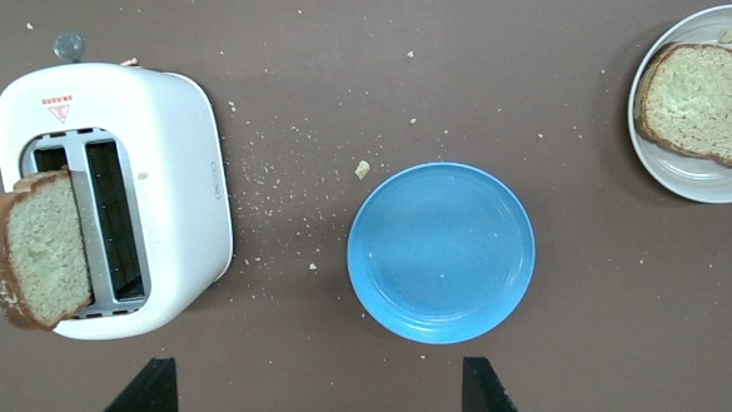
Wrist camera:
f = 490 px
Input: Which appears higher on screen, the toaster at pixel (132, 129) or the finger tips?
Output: the toaster at pixel (132, 129)
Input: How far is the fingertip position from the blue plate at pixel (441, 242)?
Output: 15 inches
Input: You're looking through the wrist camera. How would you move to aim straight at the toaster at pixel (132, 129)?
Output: left by 6 inches / up by 3 inches
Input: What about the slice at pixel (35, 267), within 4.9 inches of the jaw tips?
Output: no
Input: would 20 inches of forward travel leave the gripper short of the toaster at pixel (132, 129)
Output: no
